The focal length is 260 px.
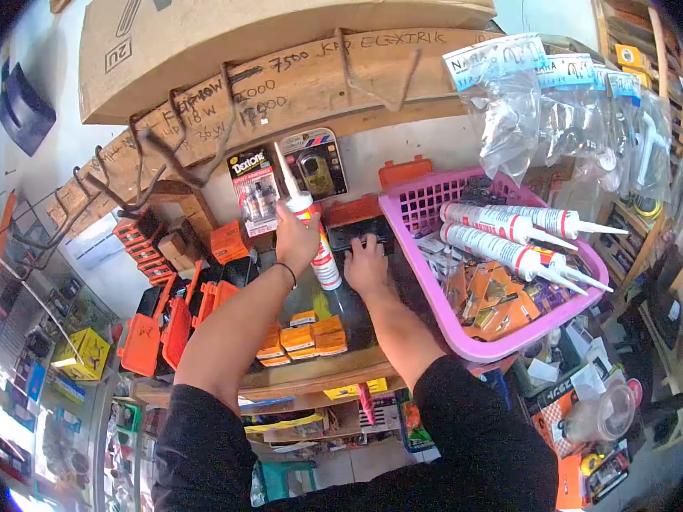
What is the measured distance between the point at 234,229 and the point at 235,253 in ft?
0.197

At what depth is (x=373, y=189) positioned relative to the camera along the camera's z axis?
0.667m

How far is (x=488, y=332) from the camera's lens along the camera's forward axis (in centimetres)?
29.4

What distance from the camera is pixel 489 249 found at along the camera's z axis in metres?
0.386

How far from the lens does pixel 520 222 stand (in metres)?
0.368

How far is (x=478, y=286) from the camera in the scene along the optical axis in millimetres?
329

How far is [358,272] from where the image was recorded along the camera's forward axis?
51.2cm

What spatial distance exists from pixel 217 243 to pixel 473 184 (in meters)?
0.646

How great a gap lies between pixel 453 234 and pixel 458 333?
244mm

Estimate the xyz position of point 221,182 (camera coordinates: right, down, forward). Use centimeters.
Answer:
(-32.7, -20.2, 64.3)

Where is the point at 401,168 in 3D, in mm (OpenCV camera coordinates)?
(156, -226, 642)

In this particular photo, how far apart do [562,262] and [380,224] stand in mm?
413

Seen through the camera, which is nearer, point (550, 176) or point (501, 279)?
point (501, 279)

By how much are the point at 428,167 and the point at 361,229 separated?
247 millimetres

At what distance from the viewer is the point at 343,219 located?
0.642 meters

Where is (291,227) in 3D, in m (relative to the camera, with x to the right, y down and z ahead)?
(-0.078, -0.044, 0.400)

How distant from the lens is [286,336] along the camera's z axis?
41.5cm

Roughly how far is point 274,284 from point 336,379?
0.723 ft

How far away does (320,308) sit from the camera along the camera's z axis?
727mm
